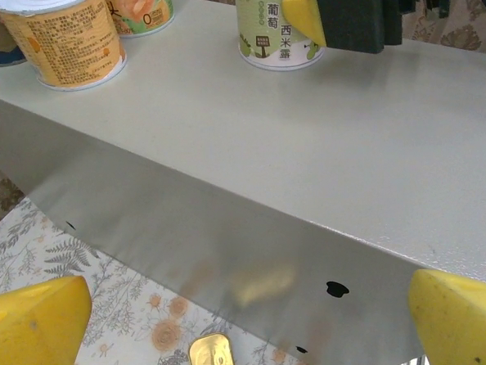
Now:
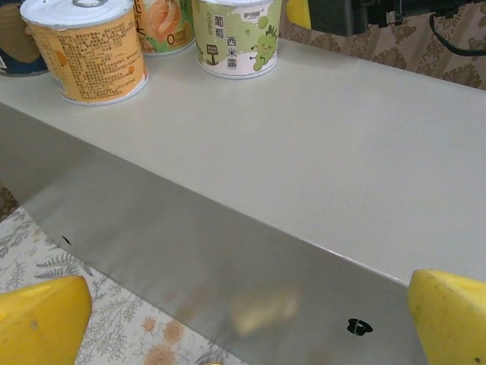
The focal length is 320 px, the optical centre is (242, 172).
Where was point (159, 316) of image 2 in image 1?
[164, 292]
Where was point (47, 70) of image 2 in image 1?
[25, 58]
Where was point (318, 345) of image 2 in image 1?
[306, 310]
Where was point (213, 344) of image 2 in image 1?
[216, 316]
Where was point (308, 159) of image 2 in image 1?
[280, 129]
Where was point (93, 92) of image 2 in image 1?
[70, 77]
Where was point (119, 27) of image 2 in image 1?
[88, 9]
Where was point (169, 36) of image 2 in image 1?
[145, 16]
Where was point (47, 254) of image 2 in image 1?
[55, 240]
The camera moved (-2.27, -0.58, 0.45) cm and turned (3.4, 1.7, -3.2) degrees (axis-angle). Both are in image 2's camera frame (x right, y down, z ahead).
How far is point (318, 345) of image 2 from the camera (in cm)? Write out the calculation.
In image 1: (306, 310)
Lens distortion: small
Corrected for the turn = (306, 310) rotated by (-3.4, -1.7, 3.2) degrees = (289, 336)
Shift in x = 289 - 318 = -29 px
Pixels from centre = 289 - 242 = 47 px
Depth = (focal length · move right - pixels from centre · move ahead) / shift = (320 · (-2.27) - 47 · 0.45) / (-29) = (-726.4 - 21.15) / (-29) = -747.55 / (-29) = 25.8 cm
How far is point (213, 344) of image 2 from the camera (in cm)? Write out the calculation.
In image 1: (216, 316)
Lens distortion: small
Corrected for the turn = (216, 316) rotated by (-3.4, -1.7, 3.2) degrees = (197, 338)
Shift in x = 197 - 213 = -16 px
Pixels from centre = 197 - 242 = -45 px
Depth = (focal length · move right - pixels from centre · move ahead) / shift = (320 · (-2.27) - (-45) · 0.45) / (-16) = (-726.4 - (-20.25)) / (-16) = -706.15 / (-16) = 44.1 cm
